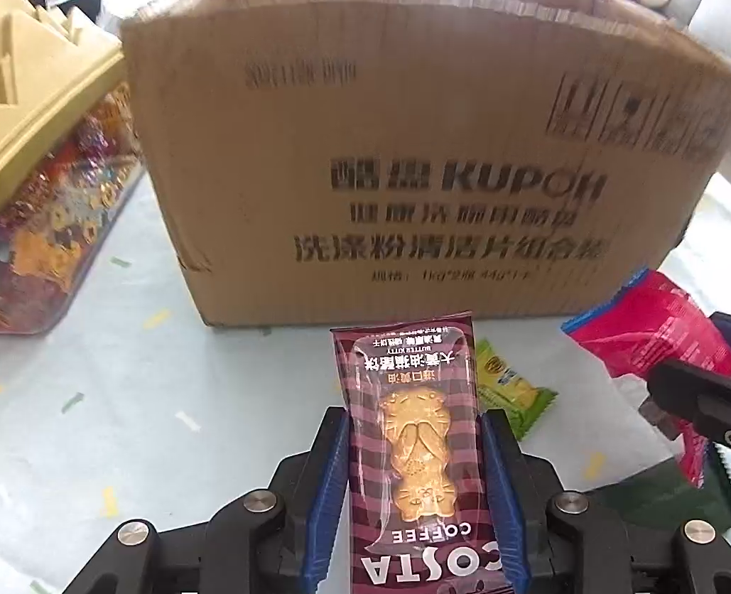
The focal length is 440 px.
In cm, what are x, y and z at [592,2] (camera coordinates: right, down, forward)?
(13.6, -18.9, 20.1)

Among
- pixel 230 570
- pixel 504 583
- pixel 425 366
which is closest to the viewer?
pixel 230 570

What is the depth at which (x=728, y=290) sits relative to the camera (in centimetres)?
23.4

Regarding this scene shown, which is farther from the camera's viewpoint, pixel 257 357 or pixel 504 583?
pixel 257 357

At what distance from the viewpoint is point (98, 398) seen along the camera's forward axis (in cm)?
18.3

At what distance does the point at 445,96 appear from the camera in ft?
0.398

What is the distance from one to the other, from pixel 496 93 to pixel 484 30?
0.86 inches

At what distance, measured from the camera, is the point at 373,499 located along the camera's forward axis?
0.351ft

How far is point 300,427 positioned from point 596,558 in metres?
0.140

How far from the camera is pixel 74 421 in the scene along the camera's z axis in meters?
0.175

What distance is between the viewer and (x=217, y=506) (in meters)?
0.155

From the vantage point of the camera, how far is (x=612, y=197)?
5.96 inches

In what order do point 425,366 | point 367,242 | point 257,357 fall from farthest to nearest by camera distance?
point 257,357 → point 367,242 → point 425,366

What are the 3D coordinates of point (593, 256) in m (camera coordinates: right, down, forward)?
(0.103, -0.019, 0.179)

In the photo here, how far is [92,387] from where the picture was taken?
0.187 meters

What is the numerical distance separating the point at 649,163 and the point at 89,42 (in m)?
0.335

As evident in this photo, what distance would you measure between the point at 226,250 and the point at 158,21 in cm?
9.3

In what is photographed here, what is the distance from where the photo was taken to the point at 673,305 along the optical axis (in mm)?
120

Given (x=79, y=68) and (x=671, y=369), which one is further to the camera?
(x=79, y=68)

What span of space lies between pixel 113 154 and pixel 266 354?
0.196m

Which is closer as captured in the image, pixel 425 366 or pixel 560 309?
pixel 425 366

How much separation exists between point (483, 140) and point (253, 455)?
0.149 m

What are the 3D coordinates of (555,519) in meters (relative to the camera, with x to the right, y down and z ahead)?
(0.034, 0.041, 0.067)
